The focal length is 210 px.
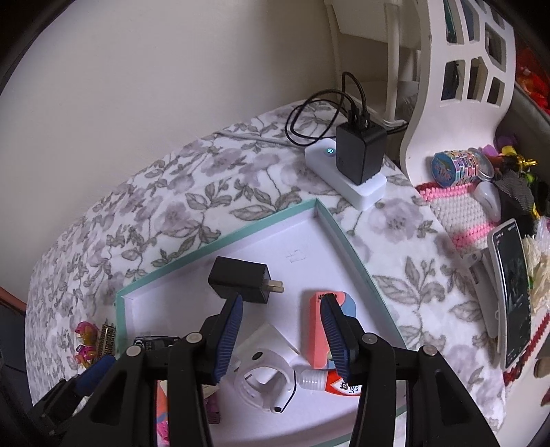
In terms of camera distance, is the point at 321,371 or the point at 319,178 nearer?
the point at 321,371

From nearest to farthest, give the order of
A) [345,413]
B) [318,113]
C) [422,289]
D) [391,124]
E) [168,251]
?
[345,413]
[422,289]
[168,251]
[391,124]
[318,113]

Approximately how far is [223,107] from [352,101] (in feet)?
1.115

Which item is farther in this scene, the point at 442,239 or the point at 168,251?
the point at 168,251

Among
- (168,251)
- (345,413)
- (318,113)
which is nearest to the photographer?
(345,413)

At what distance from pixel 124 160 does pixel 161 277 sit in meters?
0.352

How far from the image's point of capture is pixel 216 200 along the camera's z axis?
0.289 metres

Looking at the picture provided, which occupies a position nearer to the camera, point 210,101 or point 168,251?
point 168,251

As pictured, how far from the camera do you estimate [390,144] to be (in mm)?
303

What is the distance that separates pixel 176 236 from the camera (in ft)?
0.892

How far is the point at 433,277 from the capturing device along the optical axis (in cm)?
17.9

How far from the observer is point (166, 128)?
0.365 meters

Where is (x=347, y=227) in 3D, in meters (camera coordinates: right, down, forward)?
(0.076, -0.017, 0.228)

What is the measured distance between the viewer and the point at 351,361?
66mm

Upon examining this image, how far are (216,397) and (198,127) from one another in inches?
18.87

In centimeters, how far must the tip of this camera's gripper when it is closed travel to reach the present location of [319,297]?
5.9

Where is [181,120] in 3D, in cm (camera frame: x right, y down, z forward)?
(-21.1, -26.2, 36.9)

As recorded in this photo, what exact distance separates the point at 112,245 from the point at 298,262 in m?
0.337

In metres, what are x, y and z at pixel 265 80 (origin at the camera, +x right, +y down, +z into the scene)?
(-0.029, -0.352, 0.364)

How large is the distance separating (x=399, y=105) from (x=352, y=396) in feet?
1.862

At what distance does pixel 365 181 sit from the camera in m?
0.213

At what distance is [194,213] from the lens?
28.6cm

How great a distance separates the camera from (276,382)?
145 mm

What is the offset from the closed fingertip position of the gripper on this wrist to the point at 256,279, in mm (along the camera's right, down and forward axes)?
(-20, -4, 50)

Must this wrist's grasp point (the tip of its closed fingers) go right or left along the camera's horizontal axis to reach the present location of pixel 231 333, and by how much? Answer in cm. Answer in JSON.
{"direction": "left", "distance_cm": 2.3}

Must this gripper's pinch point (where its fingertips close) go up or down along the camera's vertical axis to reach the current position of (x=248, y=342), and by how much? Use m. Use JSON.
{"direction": "down", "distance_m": 0.049}

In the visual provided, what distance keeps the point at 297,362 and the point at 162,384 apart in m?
0.123
